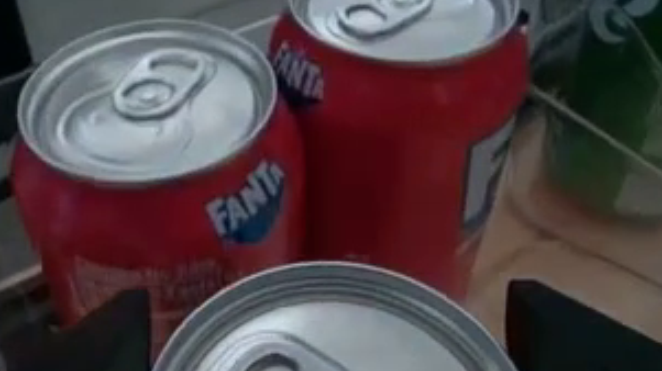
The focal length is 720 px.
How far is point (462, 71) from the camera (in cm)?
15.7
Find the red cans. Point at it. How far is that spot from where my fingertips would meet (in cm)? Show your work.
Where the fingertips would meet: pixel (306, 324), depth ~ 11.0 cm
Red cans: pixel (280, 128), depth ~ 14.7 cm
Forward = object depth - fingertip depth = 14.7 - 11.0 = 3.7 cm
Right of the fingertips ~ -0.2 cm
Down from the fingertips ~ -3.4 cm
Total distance = sqrt(forward**2 + right**2 + down**2) = sqrt(3.7**2 + (-0.2)**2 + (-3.4)**2) = 5.0 cm
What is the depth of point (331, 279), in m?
0.095
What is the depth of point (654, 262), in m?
0.267
